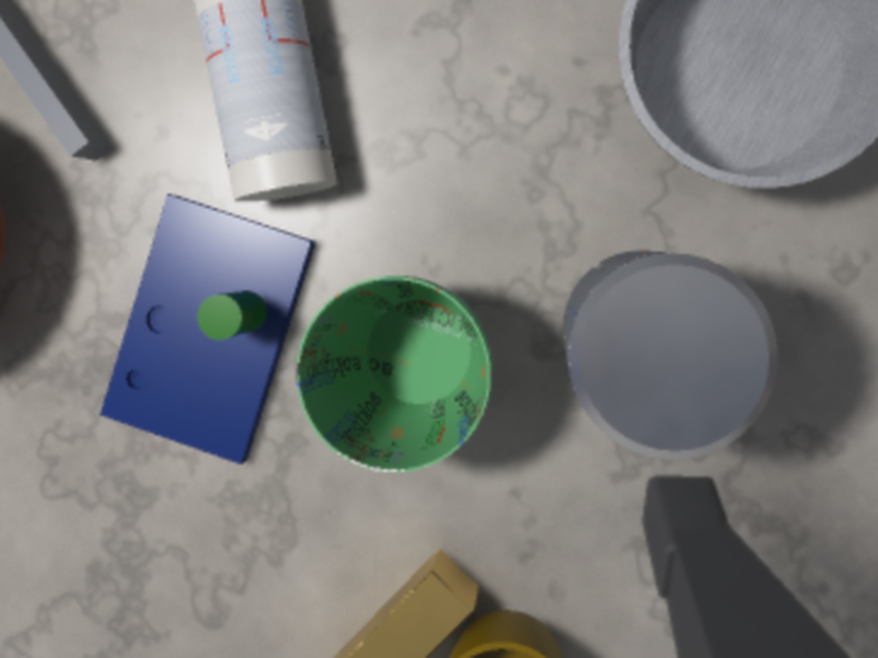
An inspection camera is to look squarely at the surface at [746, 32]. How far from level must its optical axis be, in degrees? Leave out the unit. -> 90
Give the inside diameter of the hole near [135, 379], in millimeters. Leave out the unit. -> 9
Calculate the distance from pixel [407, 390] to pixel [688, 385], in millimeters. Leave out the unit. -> 160
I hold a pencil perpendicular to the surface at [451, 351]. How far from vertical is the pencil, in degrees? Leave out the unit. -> 0
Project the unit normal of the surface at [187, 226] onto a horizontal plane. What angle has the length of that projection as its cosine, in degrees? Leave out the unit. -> 90
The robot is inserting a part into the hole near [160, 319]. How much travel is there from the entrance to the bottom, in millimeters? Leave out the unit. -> 4
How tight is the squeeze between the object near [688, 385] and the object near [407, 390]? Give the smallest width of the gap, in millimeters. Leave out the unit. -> 31
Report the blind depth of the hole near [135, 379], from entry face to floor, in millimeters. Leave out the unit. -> 4
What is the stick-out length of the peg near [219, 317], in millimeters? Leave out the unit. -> 35
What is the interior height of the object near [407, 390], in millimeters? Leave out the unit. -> 72
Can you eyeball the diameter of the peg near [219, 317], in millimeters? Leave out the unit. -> 20
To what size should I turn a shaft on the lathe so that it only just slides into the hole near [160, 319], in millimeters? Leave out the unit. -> 14
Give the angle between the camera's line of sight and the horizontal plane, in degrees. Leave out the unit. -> 81
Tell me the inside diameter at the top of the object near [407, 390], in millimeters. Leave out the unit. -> 77
